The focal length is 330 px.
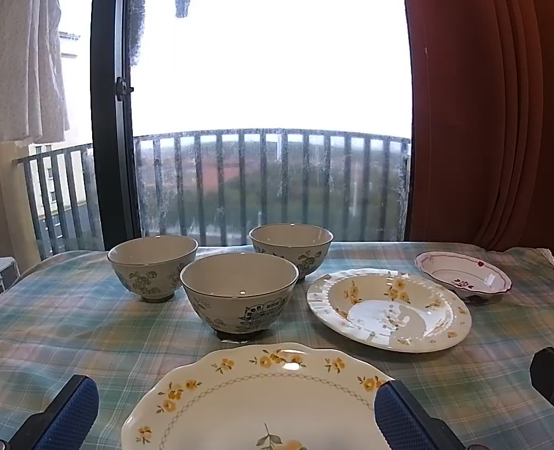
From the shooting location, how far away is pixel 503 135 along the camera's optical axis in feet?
1.785

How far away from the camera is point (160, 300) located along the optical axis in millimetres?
424

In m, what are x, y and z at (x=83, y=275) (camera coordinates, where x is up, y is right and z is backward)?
(-0.076, -0.328, -0.494)

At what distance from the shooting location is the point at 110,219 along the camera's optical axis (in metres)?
0.732

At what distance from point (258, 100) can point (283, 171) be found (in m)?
0.181

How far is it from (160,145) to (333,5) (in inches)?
21.56

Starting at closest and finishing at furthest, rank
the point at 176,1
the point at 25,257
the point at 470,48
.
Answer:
1. the point at 470,48
2. the point at 176,1
3. the point at 25,257

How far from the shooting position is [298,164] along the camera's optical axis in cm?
79.3

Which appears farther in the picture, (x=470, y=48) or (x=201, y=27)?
(x=201, y=27)

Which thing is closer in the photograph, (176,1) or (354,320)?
(354,320)

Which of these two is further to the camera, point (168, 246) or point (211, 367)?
point (168, 246)

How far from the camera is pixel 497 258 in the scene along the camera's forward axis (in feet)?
2.044

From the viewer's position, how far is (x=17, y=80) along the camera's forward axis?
2.974 ft

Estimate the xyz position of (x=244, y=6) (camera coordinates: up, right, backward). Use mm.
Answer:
(526, -56, -670)

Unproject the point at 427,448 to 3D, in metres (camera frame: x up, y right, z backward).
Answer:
(-0.055, 0.042, -0.066)

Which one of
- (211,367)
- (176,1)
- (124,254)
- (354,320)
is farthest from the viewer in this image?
(176,1)

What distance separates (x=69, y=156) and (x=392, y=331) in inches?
94.10

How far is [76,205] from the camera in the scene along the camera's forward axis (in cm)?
210.6

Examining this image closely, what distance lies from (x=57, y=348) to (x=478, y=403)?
1.470 feet

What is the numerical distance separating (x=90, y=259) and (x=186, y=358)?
381mm

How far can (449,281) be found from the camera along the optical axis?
501mm

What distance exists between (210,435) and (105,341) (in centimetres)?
18.7

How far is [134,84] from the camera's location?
28.29 inches
